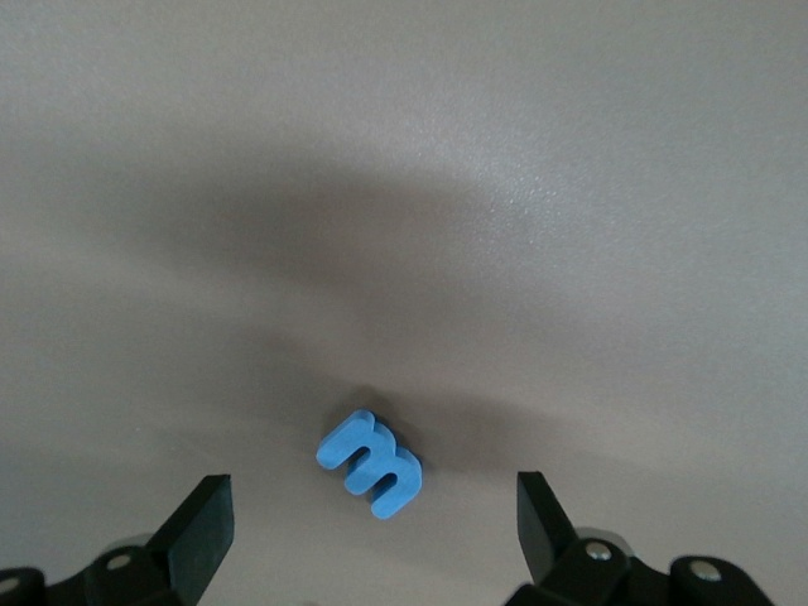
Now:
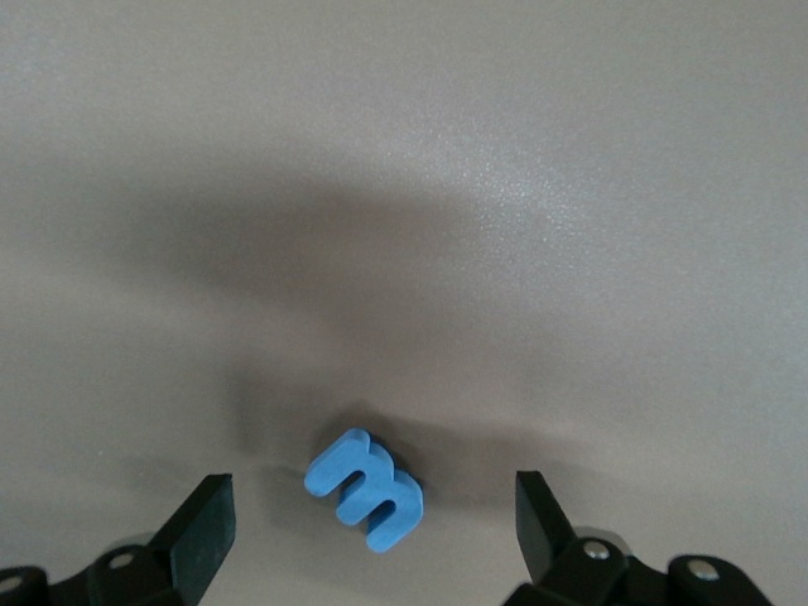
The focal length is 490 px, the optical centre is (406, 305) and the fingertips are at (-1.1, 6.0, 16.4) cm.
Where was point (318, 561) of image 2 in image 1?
[329, 525]
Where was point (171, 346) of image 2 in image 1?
[195, 327]
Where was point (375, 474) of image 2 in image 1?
[379, 449]
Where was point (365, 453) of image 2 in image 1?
[370, 431]
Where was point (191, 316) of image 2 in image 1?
[213, 298]
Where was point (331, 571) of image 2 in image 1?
[340, 534]
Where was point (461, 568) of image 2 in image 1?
[457, 534]
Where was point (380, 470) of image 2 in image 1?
[384, 446]
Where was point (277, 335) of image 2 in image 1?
[290, 318]
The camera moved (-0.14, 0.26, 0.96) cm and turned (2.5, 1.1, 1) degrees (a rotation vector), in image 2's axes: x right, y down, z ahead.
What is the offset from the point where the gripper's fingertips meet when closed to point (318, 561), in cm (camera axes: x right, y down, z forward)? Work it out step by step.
Match in image 1: (329, 525)
Lens distortion: small
Without the rotation = (329, 525) rotated by (-2.5, -1.1, -1) degrees = (322, 553)
Parallax in y = 553 - 561 = -8 px, too small to triangulate
Depth ≈ 16.2 cm
Right of the camera = (x - centre x) · depth / focal length = (318 - 406) · 16.2 / 490 = -2.9 cm
Down from the camera = (y - centre y) · depth / focal length = (561 - 305) · 16.2 / 490 = 8.5 cm
Offset = (right, down, depth) - fingertips = (-2.9, 8.5, 16.2) - (-1.1, 6.0, 16.4) = (-1.8, 2.5, -0.2) cm
Would the fingertips close on that exact spot? no
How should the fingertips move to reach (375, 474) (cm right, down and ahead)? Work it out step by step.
Match in image 1: (379, 449)
Lens distortion: small
Without the rotation = (379, 449) rotated by (-2.5, -1.1, -1) degrees = (372, 473)
Parallax in x = 372 - 375 = -3 px, too small to triangulate
Depth ≈ 15.0 cm
Right of the camera = (x - centre x) · depth / focal length = (375 - 406) · 15.0 / 490 = -0.9 cm
Down from the camera = (y - centre y) · depth / focal length = (474 - 305) · 15.0 / 490 = 5.2 cm
Offset = (right, down, depth) - fingertips = (-0.9, 5.2, 15.0) - (-1.1, 6.0, 16.4) = (0.2, -0.8, -1.4) cm
Would the fingertips close on that exact spot? yes
